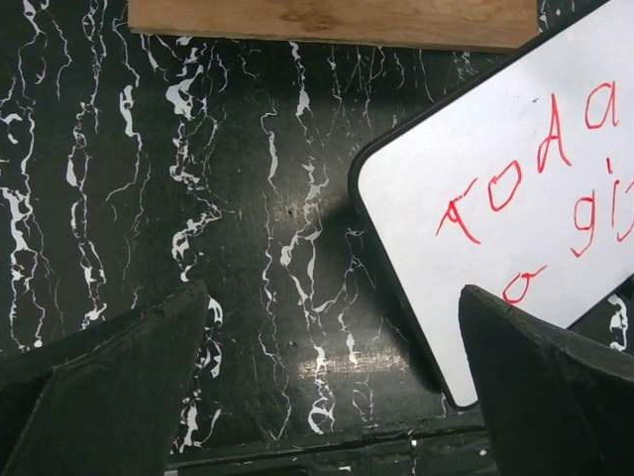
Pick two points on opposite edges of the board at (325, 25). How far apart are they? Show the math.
Physical span ≈ 43.9 cm
Edge pixels: (129, 25), (537, 25)
Span in the image = 537 - 129 = 408 px
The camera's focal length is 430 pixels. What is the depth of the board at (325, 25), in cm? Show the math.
Depth = focal length * physical span / span in the image = 430 * 43.9 / 408 = 46.3 cm
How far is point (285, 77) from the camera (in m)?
0.450
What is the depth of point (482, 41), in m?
0.470
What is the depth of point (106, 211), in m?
0.420
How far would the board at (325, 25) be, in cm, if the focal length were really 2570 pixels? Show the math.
Depth = focal length * physical span / span in the image = 2570 * 43.9 / 408 = 276.5 cm
